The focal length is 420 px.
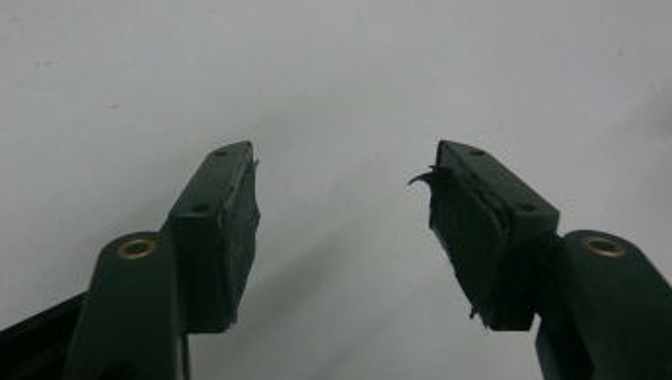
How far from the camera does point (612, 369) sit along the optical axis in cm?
5.5

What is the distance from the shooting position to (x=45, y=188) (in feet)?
0.432

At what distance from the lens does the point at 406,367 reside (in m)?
0.135

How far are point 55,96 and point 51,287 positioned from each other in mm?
69

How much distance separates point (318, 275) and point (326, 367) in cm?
2.8

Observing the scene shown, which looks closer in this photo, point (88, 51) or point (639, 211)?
point (88, 51)

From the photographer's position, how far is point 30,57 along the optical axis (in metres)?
0.149

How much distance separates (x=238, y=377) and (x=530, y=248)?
3.52 inches

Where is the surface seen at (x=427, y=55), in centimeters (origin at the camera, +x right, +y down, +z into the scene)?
(4.1, -6.1, 19.3)

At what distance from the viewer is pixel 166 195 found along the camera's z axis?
14.0cm

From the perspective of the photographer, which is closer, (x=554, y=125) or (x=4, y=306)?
(x=4, y=306)

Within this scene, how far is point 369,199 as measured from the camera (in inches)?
6.16

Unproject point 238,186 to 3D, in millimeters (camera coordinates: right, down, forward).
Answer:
(-20, -1, 87)

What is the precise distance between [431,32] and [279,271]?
0.134 metres

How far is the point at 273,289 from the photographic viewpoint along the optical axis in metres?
0.136

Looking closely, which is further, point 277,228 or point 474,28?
point 474,28

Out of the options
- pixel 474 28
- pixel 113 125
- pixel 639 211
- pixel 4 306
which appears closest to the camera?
pixel 4 306

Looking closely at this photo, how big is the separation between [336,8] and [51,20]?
11.8cm

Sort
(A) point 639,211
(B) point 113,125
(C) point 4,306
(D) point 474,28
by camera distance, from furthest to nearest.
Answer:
(D) point 474,28 → (A) point 639,211 → (B) point 113,125 → (C) point 4,306

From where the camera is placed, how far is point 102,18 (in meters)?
0.163

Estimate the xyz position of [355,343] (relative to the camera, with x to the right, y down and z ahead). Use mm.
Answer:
(6, 48, 134)

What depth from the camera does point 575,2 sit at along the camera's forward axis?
0.763 ft

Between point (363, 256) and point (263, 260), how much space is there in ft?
0.112
